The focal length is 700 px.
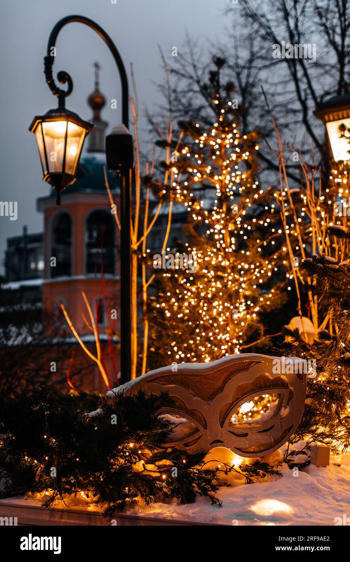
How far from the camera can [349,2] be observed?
13.2 m

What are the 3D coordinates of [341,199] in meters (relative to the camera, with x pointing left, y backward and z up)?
(-1.62, -6.81, 0.79)

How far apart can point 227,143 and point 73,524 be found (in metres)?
5.48

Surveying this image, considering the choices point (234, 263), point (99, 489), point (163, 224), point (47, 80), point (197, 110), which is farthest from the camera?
point (163, 224)

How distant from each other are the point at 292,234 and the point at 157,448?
4.76 m

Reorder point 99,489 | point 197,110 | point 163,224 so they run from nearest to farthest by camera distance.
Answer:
point 99,489 → point 197,110 → point 163,224

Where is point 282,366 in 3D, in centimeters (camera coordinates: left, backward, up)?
(-75, -485, -59)

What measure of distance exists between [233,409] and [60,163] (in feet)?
8.06

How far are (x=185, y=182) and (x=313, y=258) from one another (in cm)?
460

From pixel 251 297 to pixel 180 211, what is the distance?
36.8 metres

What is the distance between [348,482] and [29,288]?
52.8m

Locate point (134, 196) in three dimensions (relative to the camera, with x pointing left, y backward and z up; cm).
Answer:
(98, -1694, 204)

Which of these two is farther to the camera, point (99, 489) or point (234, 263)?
point (234, 263)

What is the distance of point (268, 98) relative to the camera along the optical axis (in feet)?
49.7

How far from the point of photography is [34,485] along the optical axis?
4.69 m

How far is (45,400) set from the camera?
480 centimetres

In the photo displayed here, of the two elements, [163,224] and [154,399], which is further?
[163,224]

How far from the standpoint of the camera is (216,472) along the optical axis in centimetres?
489

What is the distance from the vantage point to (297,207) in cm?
870

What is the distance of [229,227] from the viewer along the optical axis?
8453 millimetres

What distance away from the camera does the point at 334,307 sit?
5.59m

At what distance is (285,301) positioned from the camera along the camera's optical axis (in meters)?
8.37
